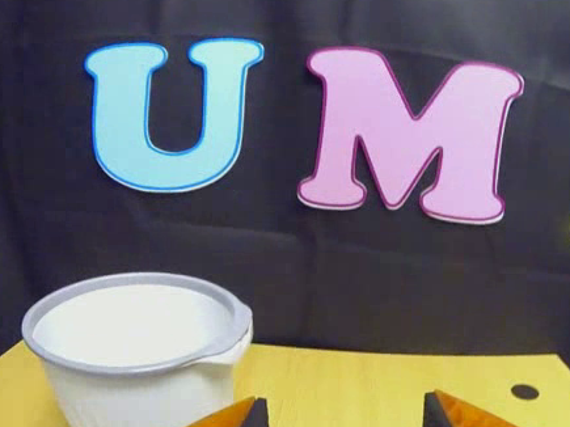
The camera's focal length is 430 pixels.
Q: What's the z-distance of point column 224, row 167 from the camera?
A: approximately 21.2 inches
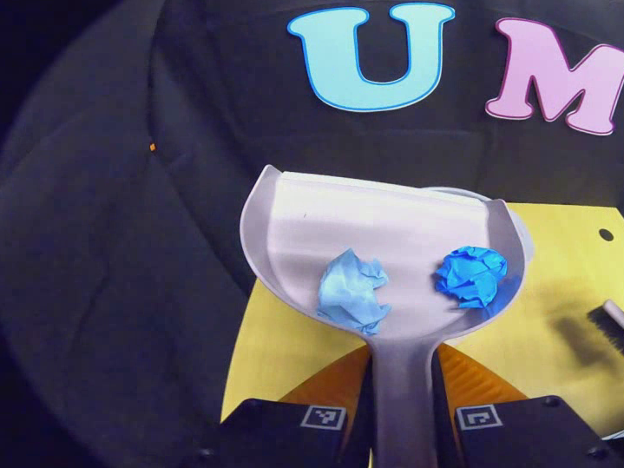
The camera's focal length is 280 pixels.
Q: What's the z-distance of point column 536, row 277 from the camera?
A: approximately 16.3 inches
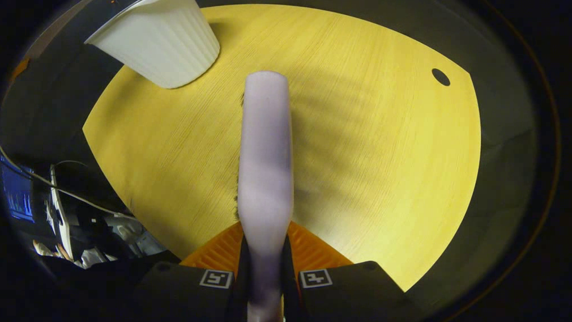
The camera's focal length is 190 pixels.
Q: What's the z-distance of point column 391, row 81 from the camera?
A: approximately 8.2 inches
